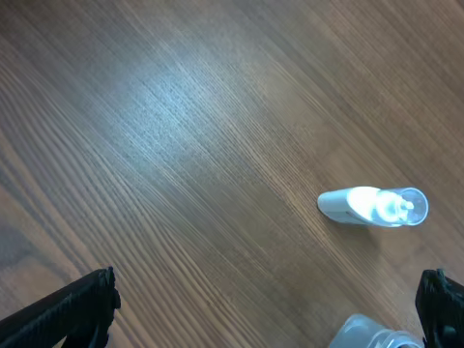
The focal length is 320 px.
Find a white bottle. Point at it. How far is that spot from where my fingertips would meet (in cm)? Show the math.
Where the fingertips would meet: pixel (265, 285), depth ≈ 9.5 cm
White bottle: pixel (362, 204), depth ≈ 28.3 cm
Forward = object depth − fingertip depth = 28.3 − 9.5 = 18.8 cm
Right of the fingertips ≈ 8.6 cm
Down from the fingertips ≈ -0.7 cm
Total distance = √(forward² + right² + down²) = √(18.8² + 8.6² + (-0.7)²) = 20.7 cm
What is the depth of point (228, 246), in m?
0.35
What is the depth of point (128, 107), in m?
0.35
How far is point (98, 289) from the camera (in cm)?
8.6
